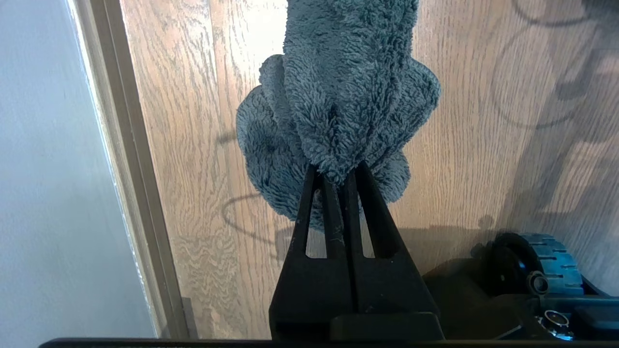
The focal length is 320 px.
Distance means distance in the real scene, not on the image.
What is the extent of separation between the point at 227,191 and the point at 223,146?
0.273 ft

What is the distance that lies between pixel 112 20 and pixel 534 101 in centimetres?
61.5

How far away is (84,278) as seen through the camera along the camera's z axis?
417mm

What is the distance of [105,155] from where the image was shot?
1.424ft

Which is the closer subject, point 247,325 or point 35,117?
point 35,117

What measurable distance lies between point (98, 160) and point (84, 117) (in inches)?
2.37

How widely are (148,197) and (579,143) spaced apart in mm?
705

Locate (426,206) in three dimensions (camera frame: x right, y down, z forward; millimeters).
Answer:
(203, 50, 558)

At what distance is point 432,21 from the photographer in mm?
437

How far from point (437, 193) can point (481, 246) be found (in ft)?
0.48

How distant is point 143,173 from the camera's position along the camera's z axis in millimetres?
505

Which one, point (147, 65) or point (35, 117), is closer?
point (35, 117)

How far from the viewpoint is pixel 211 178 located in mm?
539

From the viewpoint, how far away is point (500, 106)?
0.48m

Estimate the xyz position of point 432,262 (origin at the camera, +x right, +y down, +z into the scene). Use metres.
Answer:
(0.232, 0.162, 0.605)

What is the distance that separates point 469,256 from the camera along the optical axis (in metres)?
0.60

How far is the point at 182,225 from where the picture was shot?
0.58 m

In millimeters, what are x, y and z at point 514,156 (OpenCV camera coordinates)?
(333, -35, 517)

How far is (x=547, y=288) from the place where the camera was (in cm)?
43.7

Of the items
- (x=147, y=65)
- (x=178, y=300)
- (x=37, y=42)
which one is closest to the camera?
(x=37, y=42)

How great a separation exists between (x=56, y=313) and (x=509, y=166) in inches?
26.72

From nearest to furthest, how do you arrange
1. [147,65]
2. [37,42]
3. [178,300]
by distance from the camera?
1. [37,42]
2. [147,65]
3. [178,300]

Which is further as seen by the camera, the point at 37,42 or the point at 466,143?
the point at 466,143
